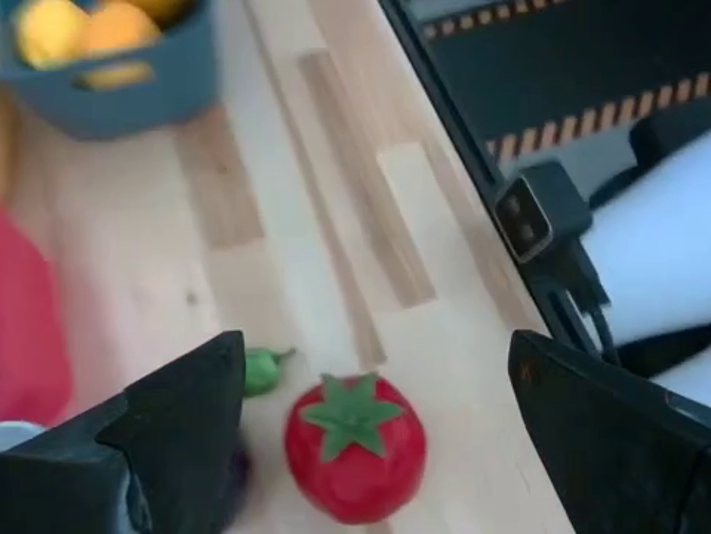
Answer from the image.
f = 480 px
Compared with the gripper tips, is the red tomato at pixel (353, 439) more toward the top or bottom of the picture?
bottom
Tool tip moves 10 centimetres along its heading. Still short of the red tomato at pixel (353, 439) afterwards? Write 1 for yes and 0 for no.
0
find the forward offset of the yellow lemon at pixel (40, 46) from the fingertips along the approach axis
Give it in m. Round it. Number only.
0.24
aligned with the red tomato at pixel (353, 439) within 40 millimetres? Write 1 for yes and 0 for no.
0
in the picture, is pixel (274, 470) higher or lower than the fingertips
lower
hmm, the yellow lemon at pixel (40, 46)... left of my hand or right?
left
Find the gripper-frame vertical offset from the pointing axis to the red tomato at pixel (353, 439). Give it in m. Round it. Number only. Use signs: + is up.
-0.08
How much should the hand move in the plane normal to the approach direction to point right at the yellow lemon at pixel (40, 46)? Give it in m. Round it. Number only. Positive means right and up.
(-0.20, 0.09)
